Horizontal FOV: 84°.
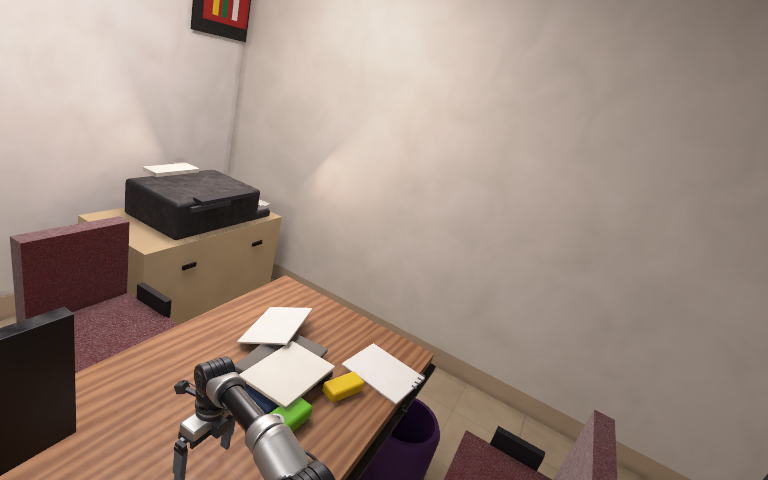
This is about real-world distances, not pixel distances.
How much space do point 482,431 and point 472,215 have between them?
4.618ft

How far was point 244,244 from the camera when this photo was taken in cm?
304.4

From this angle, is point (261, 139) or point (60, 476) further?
point (261, 139)

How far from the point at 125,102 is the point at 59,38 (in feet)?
1.613

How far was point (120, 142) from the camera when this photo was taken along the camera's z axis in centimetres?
279.0

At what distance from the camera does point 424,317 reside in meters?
3.182

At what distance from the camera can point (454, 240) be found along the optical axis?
2934mm

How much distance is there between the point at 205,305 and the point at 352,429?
1.797 m

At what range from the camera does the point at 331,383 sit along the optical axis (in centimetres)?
166.1

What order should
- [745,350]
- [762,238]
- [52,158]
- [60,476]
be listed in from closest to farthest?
[60,476]
[762,238]
[745,350]
[52,158]

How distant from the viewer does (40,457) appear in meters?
1.178

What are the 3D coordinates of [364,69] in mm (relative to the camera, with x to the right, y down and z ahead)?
(-135, -1184, 2941)

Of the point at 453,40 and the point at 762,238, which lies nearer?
the point at 762,238

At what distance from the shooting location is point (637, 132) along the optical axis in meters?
2.315

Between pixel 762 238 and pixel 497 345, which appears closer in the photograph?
pixel 762 238

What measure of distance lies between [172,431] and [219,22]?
9.244ft

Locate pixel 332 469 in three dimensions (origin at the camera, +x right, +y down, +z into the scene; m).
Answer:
(-0.167, 0.746, 1.377)

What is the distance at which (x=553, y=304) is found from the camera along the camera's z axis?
273.2cm

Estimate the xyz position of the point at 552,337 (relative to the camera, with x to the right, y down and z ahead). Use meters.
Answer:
(1.107, 0.641, 2.784)

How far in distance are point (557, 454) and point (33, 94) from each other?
12.213 feet

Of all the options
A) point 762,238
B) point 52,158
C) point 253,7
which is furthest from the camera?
point 253,7

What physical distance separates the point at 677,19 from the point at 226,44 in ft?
9.531

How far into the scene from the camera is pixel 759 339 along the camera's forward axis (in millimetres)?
2283
